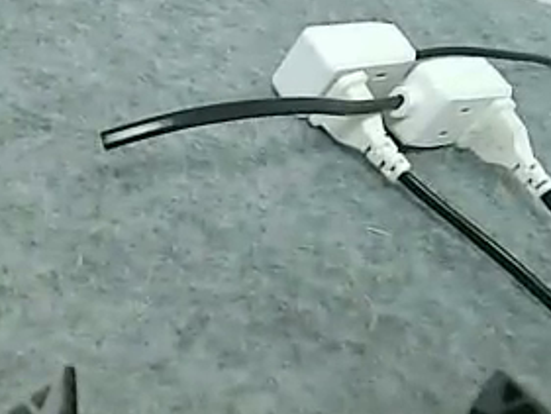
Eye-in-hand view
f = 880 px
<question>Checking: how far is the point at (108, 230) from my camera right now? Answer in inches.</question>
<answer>Depth: 10.1 in.</answer>
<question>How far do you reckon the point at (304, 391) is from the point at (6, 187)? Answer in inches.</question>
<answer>Approximately 4.1 in.</answer>
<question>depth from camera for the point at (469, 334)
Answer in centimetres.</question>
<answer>29.0 cm, roughly.</answer>
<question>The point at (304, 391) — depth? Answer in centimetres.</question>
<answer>The point at (304, 391) sits about 24.4 cm away.</answer>
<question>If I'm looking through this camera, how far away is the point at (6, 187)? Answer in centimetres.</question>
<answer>Maybe 25.0 cm.</answer>
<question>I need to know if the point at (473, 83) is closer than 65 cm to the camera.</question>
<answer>Yes.</answer>
